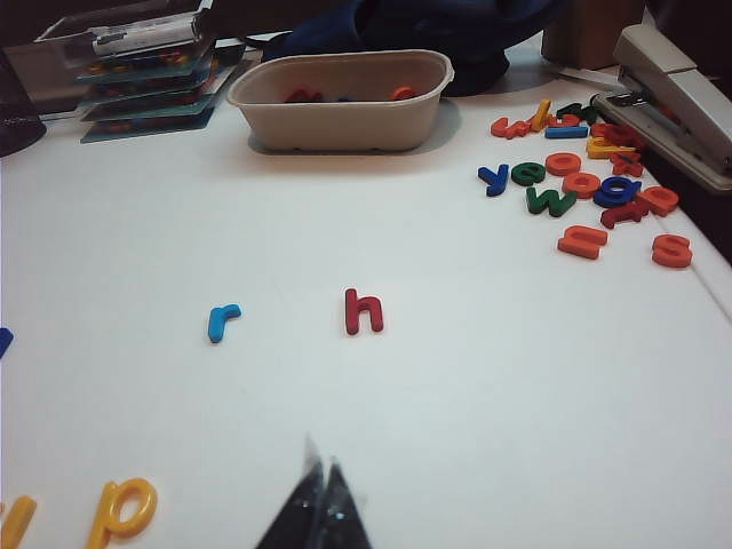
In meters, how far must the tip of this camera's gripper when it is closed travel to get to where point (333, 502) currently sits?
0.012

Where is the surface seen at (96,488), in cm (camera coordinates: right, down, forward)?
(-12.1, 9.5, 22.9)

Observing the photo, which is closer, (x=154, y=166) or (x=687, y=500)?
(x=687, y=500)

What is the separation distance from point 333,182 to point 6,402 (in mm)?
253

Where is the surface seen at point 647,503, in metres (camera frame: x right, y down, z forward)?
(0.103, 0.087, 0.196)

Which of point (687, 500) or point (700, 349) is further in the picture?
point (700, 349)

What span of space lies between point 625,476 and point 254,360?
0.589 ft

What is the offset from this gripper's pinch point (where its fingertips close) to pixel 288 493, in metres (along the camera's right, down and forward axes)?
(-0.026, 0.054, 0.121)

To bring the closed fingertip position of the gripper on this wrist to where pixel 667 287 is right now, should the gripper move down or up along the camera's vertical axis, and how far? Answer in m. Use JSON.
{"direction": "up", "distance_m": 0.029}

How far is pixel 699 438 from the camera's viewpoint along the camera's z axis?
0.213m

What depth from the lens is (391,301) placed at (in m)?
0.298

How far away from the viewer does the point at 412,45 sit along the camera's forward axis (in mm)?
481

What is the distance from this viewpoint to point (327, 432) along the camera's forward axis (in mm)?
237

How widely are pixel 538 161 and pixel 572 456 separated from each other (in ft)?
0.804

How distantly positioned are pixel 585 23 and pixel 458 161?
0.671ft

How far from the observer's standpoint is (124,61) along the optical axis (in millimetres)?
543

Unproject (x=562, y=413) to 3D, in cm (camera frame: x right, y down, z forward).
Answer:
(8.3, 6.2, 23.0)

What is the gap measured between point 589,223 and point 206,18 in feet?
1.557

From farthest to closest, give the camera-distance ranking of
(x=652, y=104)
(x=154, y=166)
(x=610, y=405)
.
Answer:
(x=154, y=166), (x=652, y=104), (x=610, y=405)

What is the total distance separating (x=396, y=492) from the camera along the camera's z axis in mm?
211

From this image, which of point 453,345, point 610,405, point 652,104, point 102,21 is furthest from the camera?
point 102,21

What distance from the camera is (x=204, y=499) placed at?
220 millimetres

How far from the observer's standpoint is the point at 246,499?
0.711 ft

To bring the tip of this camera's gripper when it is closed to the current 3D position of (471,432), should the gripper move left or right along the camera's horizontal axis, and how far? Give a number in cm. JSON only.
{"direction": "right", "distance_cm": 5.2}

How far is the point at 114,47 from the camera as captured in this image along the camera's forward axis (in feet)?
1.767

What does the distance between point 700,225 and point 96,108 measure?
0.555 meters

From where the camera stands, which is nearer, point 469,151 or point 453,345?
point 453,345
